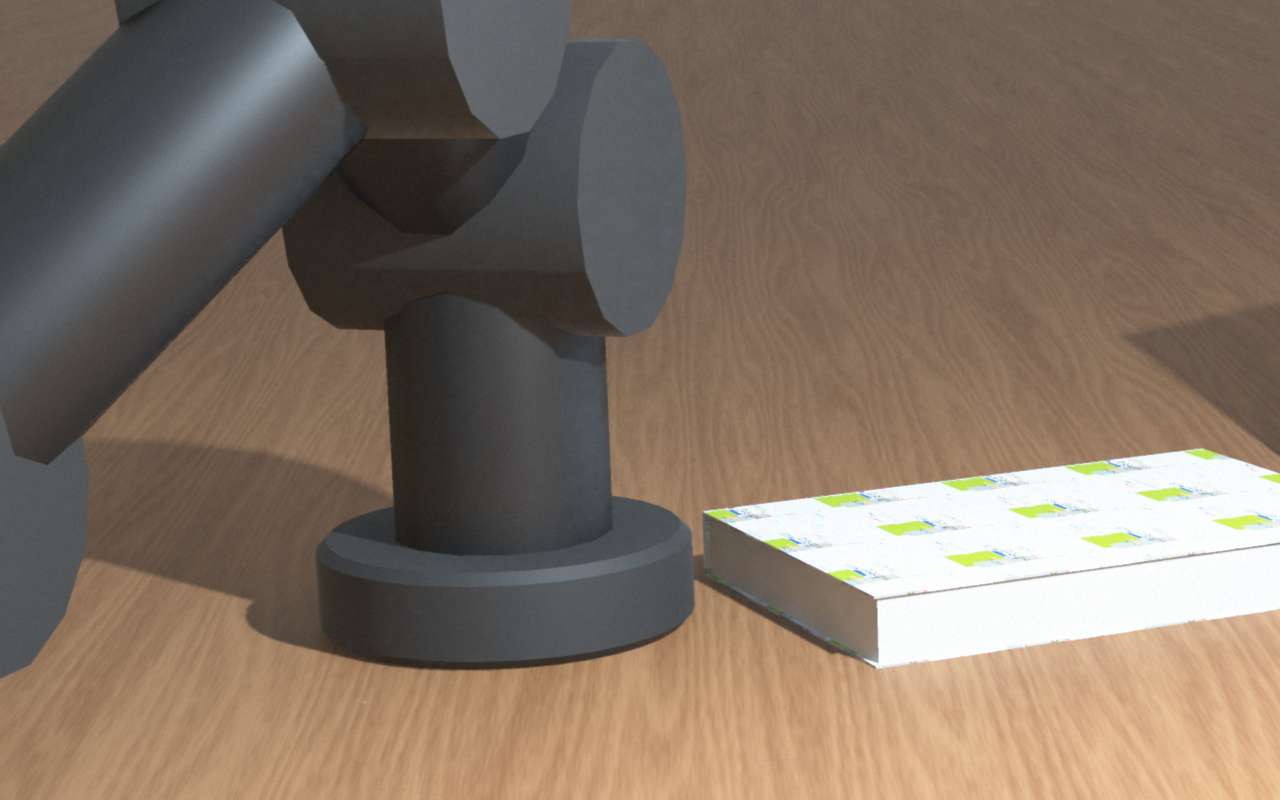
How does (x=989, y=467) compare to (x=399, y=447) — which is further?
(x=989, y=467)

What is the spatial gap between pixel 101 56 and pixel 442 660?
0.249 m

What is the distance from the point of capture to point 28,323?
960 mm

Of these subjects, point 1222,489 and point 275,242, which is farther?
point 275,242

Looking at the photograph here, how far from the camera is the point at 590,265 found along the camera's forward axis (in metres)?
1.088

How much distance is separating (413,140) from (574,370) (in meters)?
0.121

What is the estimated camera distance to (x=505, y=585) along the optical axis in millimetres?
1101

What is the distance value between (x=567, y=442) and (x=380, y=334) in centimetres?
71.4

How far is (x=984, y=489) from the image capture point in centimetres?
124.6

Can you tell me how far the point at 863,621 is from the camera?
3.617 ft

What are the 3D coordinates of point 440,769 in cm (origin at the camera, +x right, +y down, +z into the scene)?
(-6.3, 11.6, 99.7)

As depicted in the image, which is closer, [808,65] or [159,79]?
[159,79]

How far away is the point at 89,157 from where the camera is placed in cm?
97.3

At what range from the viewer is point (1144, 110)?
2.916 metres

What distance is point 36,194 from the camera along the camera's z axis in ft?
3.179

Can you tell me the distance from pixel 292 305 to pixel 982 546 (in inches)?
34.52

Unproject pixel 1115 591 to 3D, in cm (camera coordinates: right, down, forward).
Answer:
(16.9, 6.8, 112.5)
